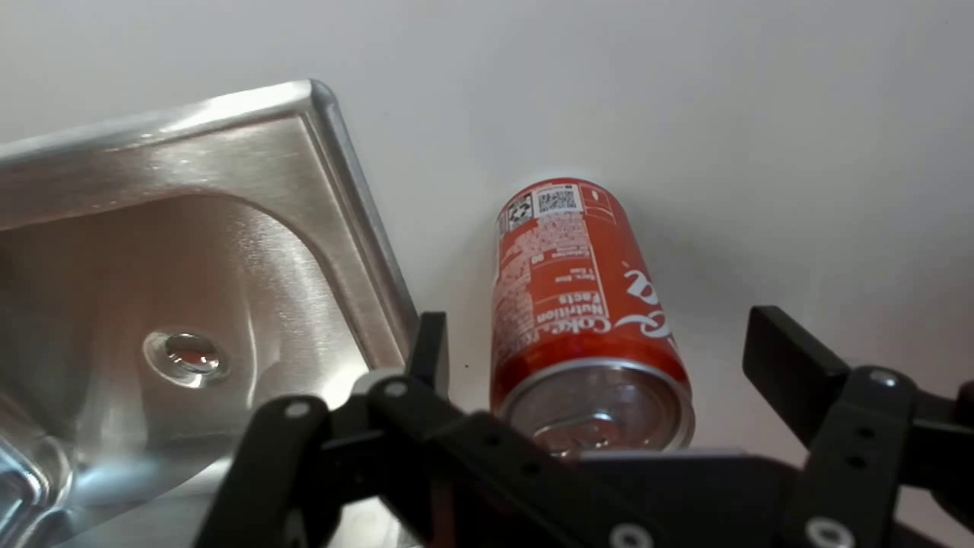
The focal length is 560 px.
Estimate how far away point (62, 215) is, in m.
0.235
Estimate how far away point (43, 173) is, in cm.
22.5
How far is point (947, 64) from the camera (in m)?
0.187
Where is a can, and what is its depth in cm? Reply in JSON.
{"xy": [586, 316], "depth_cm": 14.5}
